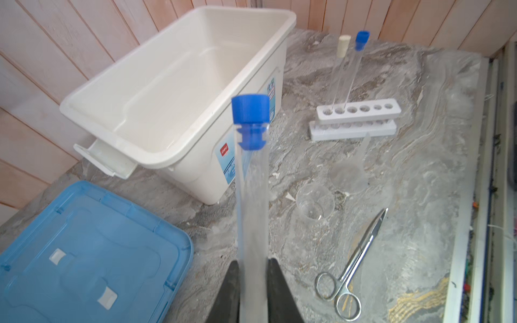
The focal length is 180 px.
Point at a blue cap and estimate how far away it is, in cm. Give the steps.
Location: (250, 105)
Opposite edges: (233, 122), (269, 122)
Size in pixels = 269 - 233 = 36 px
True size ~ 1.5 cm
Depth = focal length * true size / size in pixels = 180 * 1.5 / 36 = 7.5 cm
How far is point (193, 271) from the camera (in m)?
0.278
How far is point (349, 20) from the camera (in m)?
0.597
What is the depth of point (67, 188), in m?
0.379
